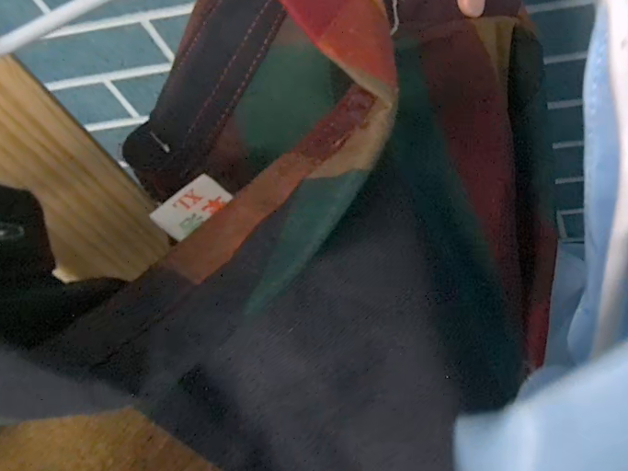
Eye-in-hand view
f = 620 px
the spot at pixel (498,271) to the spot at pixel (251,93) straight line (cm): 13.0
the spot at pixel (367,52) depth from viewpoint (cm): 19.3
the spot at pixel (251,93) camera distance (cm): 22.9
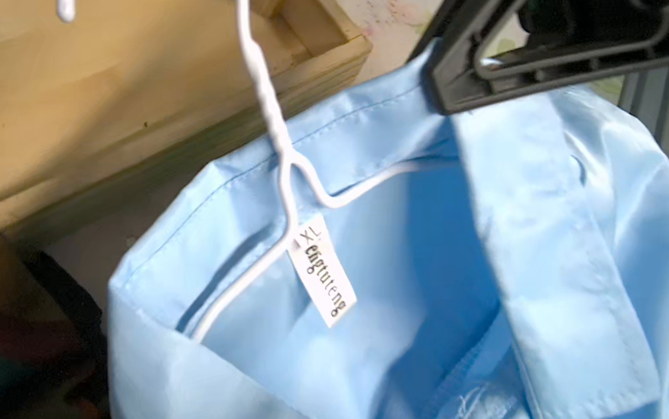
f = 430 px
the spot at pixel (482,101) to the spot at pixel (629,179) straight line (cm): 11.9
the spot at pixel (320,213) depth from viewpoint (cm): 16.9
the spot at pixel (45,335) camera distance (cm): 20.1
